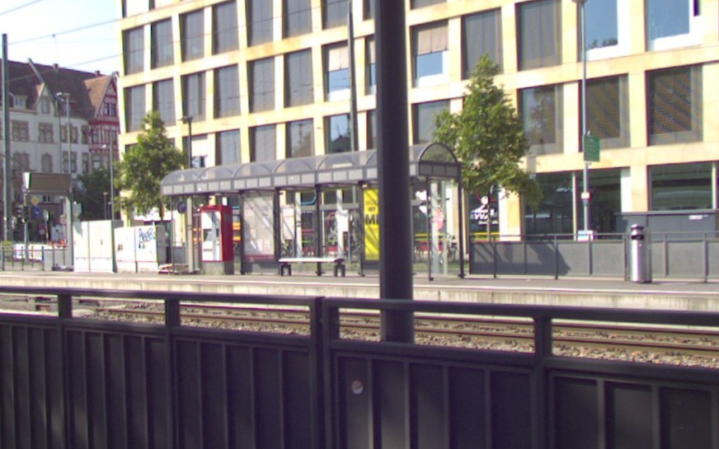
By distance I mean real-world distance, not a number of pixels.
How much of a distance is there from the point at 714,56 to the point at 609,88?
4066 millimetres

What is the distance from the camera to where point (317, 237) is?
70.2 feet

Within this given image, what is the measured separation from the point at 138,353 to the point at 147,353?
3.7 inches

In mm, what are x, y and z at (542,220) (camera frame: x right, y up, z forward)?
(11923, 264, 56459)

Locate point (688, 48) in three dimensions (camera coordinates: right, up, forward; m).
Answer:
(12.58, 6.64, 33.74)

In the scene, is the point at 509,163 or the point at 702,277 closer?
the point at 702,277

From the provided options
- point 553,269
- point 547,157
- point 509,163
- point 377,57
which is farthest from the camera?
point 547,157

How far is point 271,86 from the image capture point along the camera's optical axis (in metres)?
46.3

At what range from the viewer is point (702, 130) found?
33.8 metres

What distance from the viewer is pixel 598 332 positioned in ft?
39.8

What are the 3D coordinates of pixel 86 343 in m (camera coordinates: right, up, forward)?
(-2.84, -1.21, 8.30)

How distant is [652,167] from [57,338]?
30299 mm

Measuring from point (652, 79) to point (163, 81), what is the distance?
2912 cm

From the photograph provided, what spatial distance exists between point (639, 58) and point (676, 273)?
20183 mm

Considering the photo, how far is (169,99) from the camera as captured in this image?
5126cm

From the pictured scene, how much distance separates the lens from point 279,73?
149ft

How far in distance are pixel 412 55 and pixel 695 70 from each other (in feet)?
112

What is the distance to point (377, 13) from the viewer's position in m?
2.62

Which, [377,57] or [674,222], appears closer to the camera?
[377,57]

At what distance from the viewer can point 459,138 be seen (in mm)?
32092

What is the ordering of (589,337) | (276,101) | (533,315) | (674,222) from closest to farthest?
(589,337), (533,315), (674,222), (276,101)

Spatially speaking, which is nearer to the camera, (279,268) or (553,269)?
(553,269)

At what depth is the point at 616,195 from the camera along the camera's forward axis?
4231 centimetres
